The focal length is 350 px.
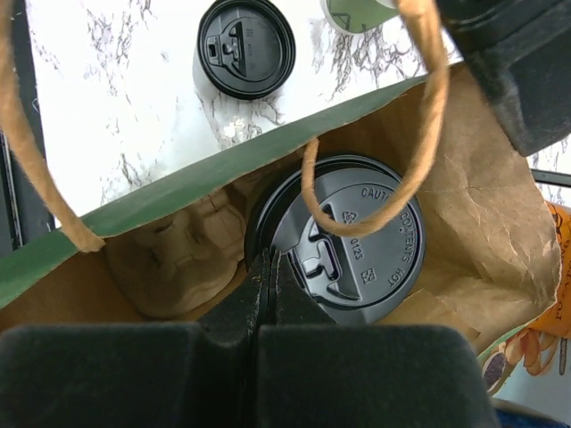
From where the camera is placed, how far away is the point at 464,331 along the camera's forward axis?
15.5cm

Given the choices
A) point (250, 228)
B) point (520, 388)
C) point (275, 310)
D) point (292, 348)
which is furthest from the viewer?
point (520, 388)

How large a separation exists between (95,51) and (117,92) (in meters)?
0.040

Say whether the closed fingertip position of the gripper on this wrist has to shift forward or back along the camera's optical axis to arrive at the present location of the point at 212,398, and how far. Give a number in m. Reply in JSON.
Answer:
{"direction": "back", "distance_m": 0.100}

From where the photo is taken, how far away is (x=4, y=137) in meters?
0.310

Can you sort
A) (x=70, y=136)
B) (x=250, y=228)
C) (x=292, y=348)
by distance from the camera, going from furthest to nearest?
(x=70, y=136), (x=250, y=228), (x=292, y=348)

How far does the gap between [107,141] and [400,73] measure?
325 mm

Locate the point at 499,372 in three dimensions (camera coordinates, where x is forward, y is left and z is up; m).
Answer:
(0.415, -0.253, -0.188)

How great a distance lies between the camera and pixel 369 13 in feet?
1.035

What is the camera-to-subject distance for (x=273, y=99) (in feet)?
1.215

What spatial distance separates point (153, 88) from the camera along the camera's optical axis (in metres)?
0.339

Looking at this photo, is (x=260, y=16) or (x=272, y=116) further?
(x=272, y=116)

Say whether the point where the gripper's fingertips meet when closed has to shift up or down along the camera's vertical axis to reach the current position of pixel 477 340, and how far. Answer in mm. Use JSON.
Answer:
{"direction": "down", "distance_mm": 34}

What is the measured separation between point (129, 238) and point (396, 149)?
0.252 metres

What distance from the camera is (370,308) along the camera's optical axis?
0.546 feet

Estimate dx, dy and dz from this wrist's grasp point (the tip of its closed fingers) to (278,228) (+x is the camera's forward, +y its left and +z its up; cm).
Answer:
(0.0, -0.2, 1.4)

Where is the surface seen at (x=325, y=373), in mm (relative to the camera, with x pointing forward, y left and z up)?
(31, -3, -14)

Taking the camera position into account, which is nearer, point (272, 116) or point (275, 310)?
point (275, 310)

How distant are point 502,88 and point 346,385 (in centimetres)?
7.5

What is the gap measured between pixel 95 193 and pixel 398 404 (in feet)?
1.206

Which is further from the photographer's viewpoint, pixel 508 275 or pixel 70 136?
pixel 70 136

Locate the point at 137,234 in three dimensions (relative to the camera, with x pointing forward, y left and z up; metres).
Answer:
(0.325, 0.140, -0.018)

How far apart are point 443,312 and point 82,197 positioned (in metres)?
0.327

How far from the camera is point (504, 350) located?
1.354 feet

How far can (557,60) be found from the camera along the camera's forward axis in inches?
2.79

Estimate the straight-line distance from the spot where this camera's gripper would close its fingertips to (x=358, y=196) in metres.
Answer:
0.048

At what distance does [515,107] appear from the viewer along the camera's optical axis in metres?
0.081
